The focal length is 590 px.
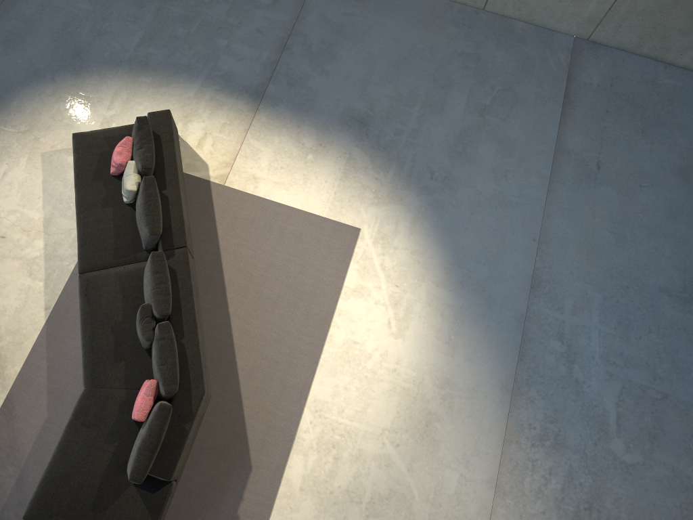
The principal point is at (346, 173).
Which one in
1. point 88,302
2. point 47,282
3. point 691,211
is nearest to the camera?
point 88,302

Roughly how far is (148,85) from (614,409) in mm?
6089

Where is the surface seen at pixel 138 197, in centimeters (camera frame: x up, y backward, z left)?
(-23, -570, 200)

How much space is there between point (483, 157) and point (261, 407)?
11.9ft

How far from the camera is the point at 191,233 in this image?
20.5 ft

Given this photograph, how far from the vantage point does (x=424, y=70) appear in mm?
7345

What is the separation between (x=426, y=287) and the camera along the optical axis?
20.3 feet

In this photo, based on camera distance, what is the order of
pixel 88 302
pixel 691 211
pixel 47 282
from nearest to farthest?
pixel 88 302 → pixel 47 282 → pixel 691 211

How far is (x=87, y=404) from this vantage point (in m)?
5.13

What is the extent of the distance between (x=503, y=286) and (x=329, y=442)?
235 cm

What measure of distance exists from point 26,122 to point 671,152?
24.6ft

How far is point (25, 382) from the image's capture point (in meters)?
5.53

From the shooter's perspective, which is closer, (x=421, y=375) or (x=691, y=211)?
(x=421, y=375)

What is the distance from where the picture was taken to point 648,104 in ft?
24.2

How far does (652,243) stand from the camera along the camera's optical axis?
6602 millimetres

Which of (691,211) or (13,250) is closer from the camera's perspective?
(13,250)

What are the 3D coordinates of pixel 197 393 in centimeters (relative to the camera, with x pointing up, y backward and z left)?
(-189, -509, 128)

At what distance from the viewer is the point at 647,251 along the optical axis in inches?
258

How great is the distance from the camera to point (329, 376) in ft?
18.9

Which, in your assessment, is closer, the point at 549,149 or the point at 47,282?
the point at 47,282

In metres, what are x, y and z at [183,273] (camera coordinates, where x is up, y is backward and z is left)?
(-0.93, -5.50, 1.51)

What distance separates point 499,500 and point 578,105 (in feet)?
14.8

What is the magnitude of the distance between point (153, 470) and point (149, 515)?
0.37 m
